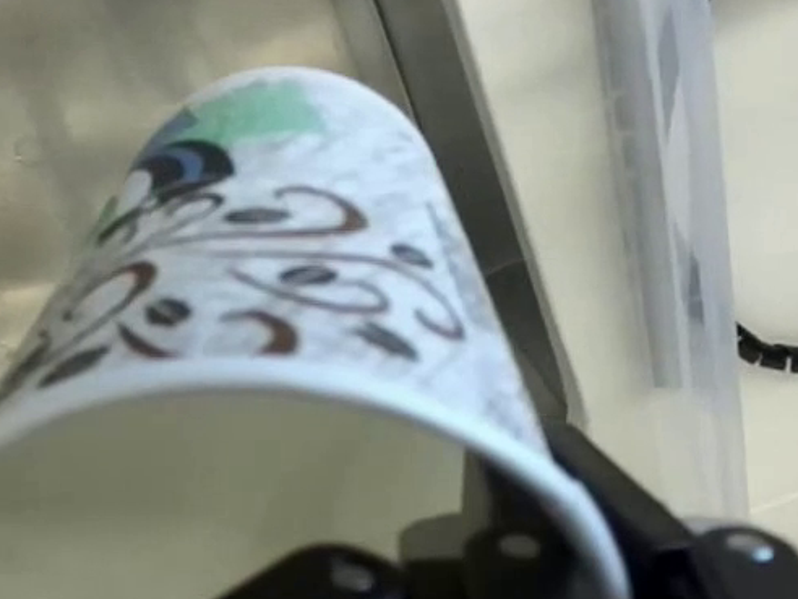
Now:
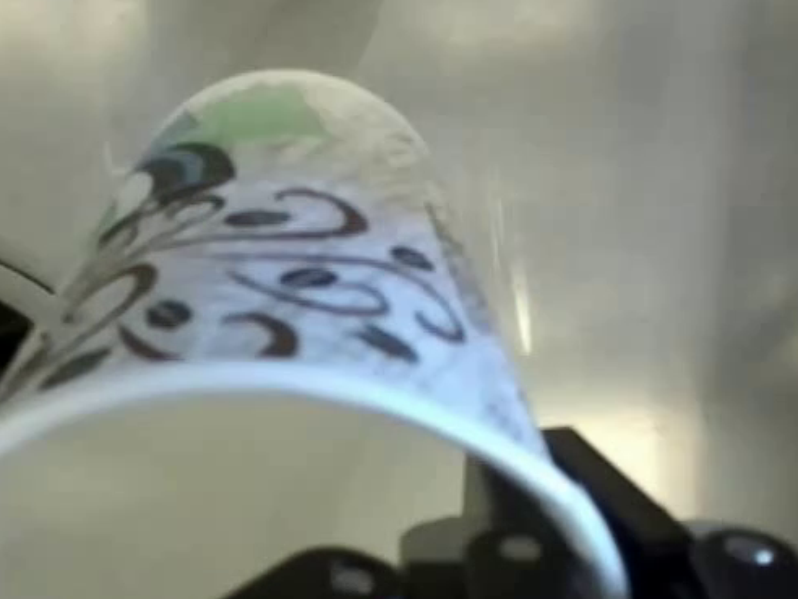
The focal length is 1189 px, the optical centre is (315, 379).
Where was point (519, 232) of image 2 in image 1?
[139, 64]
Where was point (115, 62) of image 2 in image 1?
out of view
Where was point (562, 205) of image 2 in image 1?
[155, 40]
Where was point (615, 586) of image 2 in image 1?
on the gripper
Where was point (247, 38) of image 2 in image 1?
out of view
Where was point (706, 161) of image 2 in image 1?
out of view
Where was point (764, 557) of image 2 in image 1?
on the gripper
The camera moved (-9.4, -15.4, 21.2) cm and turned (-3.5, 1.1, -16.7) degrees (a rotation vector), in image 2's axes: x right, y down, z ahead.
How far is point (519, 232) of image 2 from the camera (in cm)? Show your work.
Same point in image 1: (139, 64)
Lens distortion: small
Corrected for the turn = (139, 64) rotated by (3.5, -1.1, 16.7) degrees = (223, -57)
Shift in x = 223 - 519 = -296 px
Pixels from centre = 223 - 315 = -92 px
Depth = (focal length * move right - pixels from centre * move ahead) / shift = (1189 * (-9.4) - (-92) * 21.2) / (-296) = (-11176.6 - (-1950.4)) / (-296) = -9226.2 / (-296) = 31.2 cm
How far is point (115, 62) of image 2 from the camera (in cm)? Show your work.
Same point in image 1: out of view, so can't triangulate
Depth ≈ 27.9 cm
